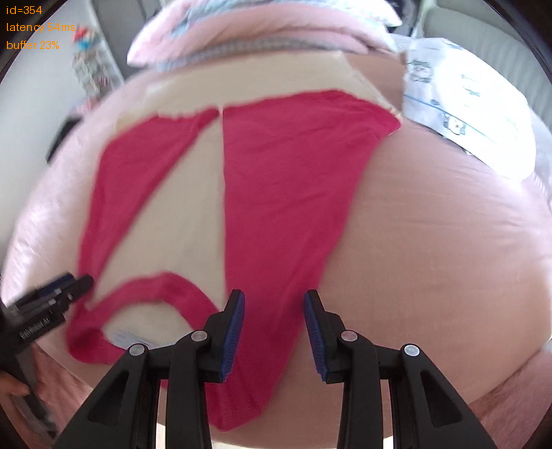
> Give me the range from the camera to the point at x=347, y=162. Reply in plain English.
I'd estimate 18.3 centimetres.
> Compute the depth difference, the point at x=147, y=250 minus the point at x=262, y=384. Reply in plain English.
The point at x=147, y=250 is 6.0 centimetres farther back.
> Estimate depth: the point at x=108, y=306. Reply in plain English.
Approximately 14.7 centimetres.
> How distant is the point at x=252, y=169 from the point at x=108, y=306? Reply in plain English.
19.0 centimetres or so.
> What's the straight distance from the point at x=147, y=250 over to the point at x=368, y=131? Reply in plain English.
About 25.4 centimetres apart.
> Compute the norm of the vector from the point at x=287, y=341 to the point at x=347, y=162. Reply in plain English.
My estimate is 15.9 centimetres.
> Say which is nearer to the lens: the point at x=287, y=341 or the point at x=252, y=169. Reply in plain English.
Looks like the point at x=287, y=341.
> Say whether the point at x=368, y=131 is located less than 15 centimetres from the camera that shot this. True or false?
false
